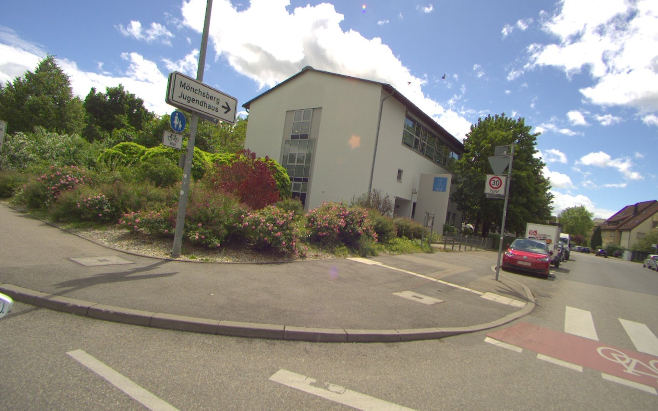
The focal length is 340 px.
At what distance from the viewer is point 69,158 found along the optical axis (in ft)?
72.5

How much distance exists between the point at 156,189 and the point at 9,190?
12.2m

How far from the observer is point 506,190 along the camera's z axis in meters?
10.3

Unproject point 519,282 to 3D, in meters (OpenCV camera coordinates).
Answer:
(6.09, 2.11, 10.89)

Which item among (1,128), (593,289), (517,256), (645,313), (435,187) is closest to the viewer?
(645,313)

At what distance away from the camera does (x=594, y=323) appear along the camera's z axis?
7.19 metres

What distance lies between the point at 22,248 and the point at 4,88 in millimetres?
25567

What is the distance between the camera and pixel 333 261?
31.3 ft

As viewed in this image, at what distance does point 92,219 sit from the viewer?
10156mm

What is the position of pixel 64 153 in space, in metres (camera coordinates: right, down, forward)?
(-17.29, -3.83, 22.00)

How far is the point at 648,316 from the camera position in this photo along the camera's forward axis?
8760mm

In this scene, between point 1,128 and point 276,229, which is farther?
point 1,128

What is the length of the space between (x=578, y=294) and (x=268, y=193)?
1066cm

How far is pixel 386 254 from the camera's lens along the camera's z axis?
41.9 feet

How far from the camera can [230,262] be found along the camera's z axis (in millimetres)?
7605

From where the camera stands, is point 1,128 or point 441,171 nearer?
point 1,128

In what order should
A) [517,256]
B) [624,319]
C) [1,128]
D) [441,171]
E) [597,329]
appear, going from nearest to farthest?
[597,329]
[624,319]
[517,256]
[1,128]
[441,171]

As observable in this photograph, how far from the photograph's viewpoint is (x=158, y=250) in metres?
7.86

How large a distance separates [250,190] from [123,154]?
14.8 metres

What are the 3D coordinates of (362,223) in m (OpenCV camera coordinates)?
(1.15, 0.31, 12.36)

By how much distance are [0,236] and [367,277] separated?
343 inches

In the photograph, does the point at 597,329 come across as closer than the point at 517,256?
Yes

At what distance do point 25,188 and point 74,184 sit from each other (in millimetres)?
5321
